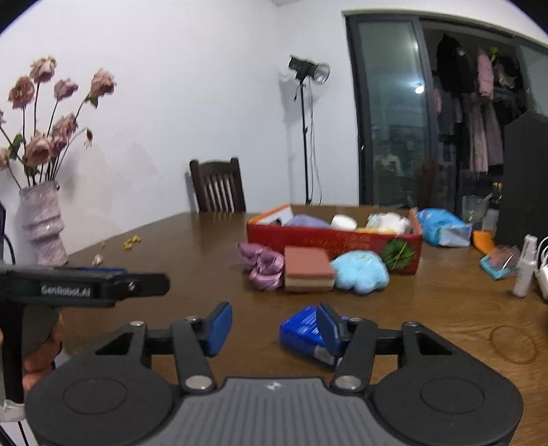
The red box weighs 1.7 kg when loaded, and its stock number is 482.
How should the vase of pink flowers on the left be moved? Upright and slowly, held by the vase.
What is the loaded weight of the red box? The red box weighs 1.7 kg when loaded.
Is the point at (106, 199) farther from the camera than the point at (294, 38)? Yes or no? no
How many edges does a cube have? A cube has 12 edges.
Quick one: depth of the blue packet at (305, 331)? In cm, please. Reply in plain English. Looks like 24 centimetres.
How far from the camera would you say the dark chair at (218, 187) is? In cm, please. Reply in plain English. Around 122 centimetres.
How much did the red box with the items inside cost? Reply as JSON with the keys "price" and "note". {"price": null, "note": "The price can't be told from the photo."}
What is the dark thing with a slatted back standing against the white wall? It is a wooden chair.
